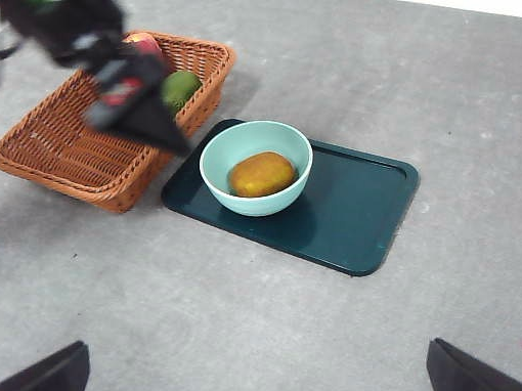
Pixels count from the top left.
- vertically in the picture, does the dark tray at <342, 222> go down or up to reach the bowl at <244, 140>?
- Up.
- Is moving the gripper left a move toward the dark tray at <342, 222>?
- No.
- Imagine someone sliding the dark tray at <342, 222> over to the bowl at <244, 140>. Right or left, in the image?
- Left.
